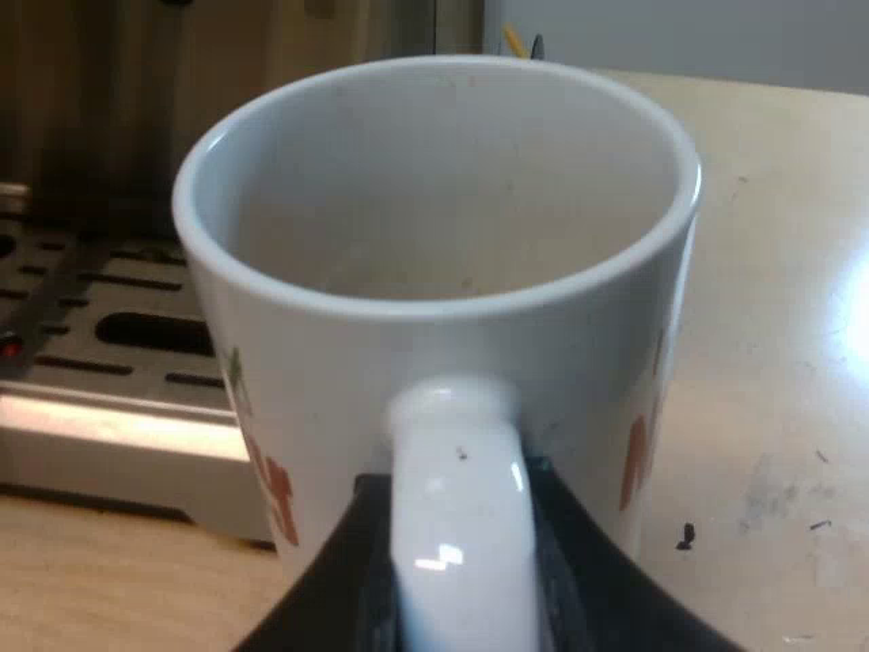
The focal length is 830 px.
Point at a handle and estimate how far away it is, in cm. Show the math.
Pixel: (463, 519)
Opposite edges: (391, 518), (531, 512)
Size in pixels = √((531 − 391)² + (518 − 512)²) = 140 px
Actual size ≈ 1.6 cm
Distance = focal length × actual size ÷ size in pixels = 830 × 1.6 ÷ 140 = 9.5 cm
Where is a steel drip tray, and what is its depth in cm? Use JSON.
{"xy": [116, 413], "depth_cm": 29.0}
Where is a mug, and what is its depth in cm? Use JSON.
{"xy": [439, 245], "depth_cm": 18.3}
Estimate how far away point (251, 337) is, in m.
0.121
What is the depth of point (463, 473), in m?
0.098
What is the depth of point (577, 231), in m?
0.167
